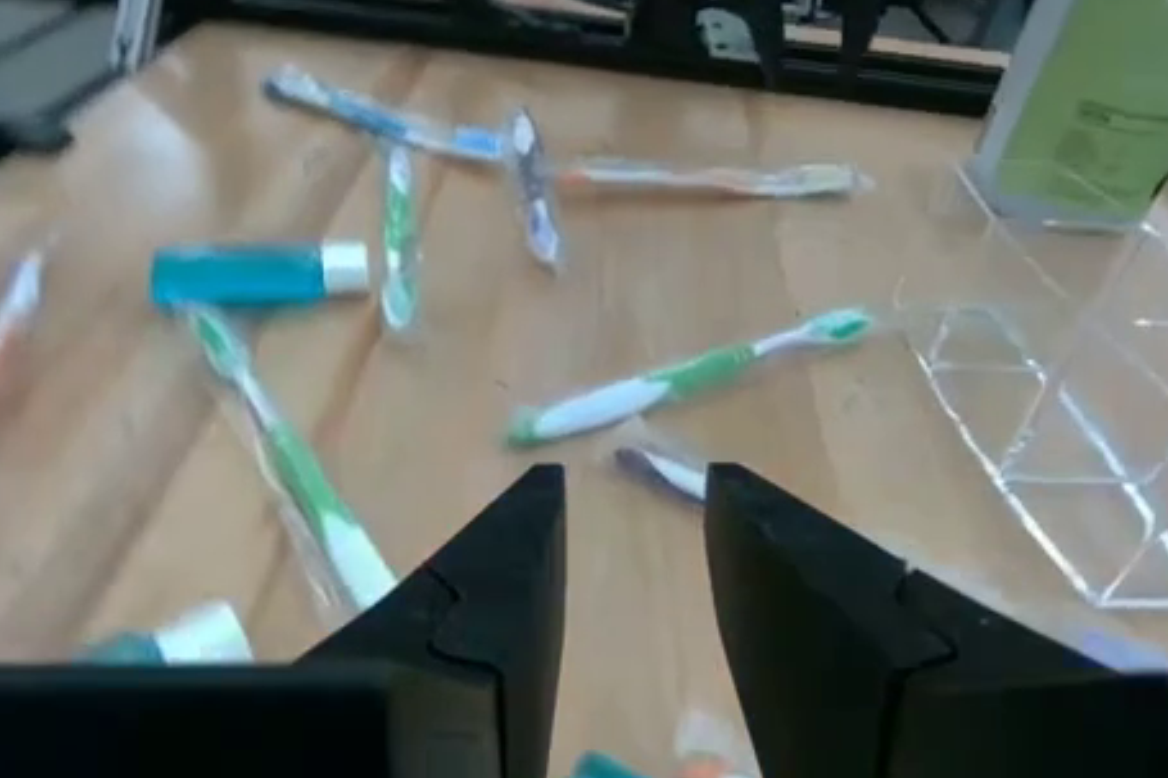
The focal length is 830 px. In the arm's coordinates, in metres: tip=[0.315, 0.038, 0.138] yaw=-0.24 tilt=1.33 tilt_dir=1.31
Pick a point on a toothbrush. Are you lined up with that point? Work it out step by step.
Toothbrush: pixel (540, 424)
Going straight down, the gripper lands: below the image
Gap right in the image ≈ -0.004 m
Gap up in the image ≈ 0.168 m
Image right, in the arm's axes = (cos(yaw), sin(yaw)) = (cos(-0.24), sin(-0.24)) = (0.971, -0.238)
Image up, in the arm's axes = (-sin(yaw), cos(yaw)) = (0.238, 0.971)
Move = gap right * image right + gap up * image up = -0.004 * (0.971, -0.238) + 0.168 * (0.238, 0.971) = (0.036, 0.164) m
Target = tip + move = (0.315, 0.038) + (0.036, 0.164) = (0.351, 0.202) m
Distance to move = sqrt(0.036^2 + 0.164^2) = 0.168 m
Lined up (within 0.02 m)? 0.168 >= 0.02, so no
